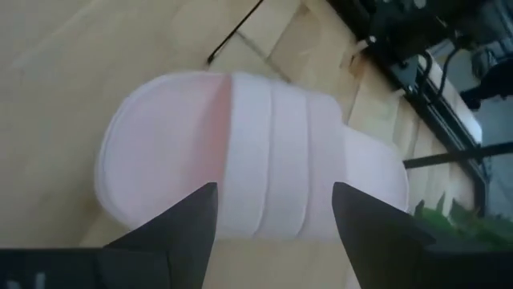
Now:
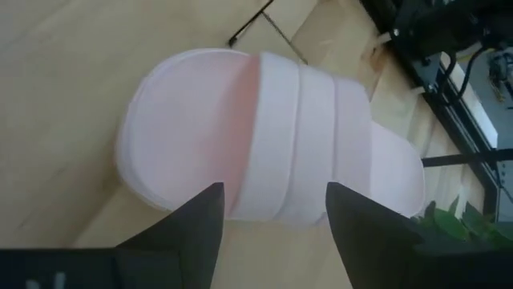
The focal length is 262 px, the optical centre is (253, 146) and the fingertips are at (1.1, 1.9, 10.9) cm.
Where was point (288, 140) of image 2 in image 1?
[263, 153]
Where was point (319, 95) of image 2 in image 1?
[291, 110]
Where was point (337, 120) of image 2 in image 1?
[312, 133]
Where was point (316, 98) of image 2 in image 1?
[288, 114]
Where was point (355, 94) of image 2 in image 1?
[328, 107]
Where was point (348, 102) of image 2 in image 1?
[321, 115]
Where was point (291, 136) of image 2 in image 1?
[266, 149]
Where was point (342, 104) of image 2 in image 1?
[316, 118]
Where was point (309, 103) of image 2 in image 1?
[282, 120]
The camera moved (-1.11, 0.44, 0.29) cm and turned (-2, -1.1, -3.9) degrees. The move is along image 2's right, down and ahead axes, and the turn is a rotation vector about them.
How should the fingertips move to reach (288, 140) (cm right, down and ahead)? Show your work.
In image 1: (263, 153)
Lens distortion: small
Without the rotation = (263, 153) rotated by (2, 1.1, 3.9) degrees = (268, 145)
Parallax in x = 268 − 288 = -20 px
Pixels from centre = 268 − 253 = 15 px
Depth = (focal length × move right − pixels from centre × move ahead) / parallax = (262 × (-1.11) − 15 × 0.29) / (-20) = (-290.82 − 4.35) / (-20) = -295.17 / (-20) = 14.8 cm
Right of the camera = (x − centre x) × depth / focal length = (288 − 253) × 14.8 / 262 = 2.0 cm
Down from the camera = (y − centre y) × depth / focal length = (140 − 146) × 14.8 / 262 = -0.3 cm
From the fingertips = (right, down, depth) − fingertips = (2.0, -0.3, 14.8) − (1.1, 1.9, 10.9) = (0.9, -2.2, 3.9) cm
Would the fingertips close on that exact spot? no
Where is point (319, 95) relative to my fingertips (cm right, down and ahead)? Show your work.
In image 1: (291, 110)
Lens distortion: small
Without the rotation = (291, 110) rotated by (2, 1.1, 3.9) degrees = (299, 103)
Parallax in x = 299 − 319 = -20 px
Pixels from centre = 299 − 253 = 46 px
Depth = (focal length × move right − pixels from centre × move ahead) / parallax = (262 × (-1.11) − 46 × 0.29) / (-20) = (-290.82 − 13.34) / (-20) = -304.16 / (-20) = 15.2 cm
Right of the camera = (x − centre x) × depth / focal length = (319 − 253) × 15.2 / 262 = 3.8 cm
Down from the camera = (y − centre y) × depth / focal length = (95 − 146) × 15.2 / 262 = -3.0 cm
From the fingertips = (right, down, depth) − fingertips = (3.8, -3.0, 15.2) − (1.1, 1.9, 10.9) = (2.7, -4.9, 4.3) cm
Would the fingertips close on that exact spot? no
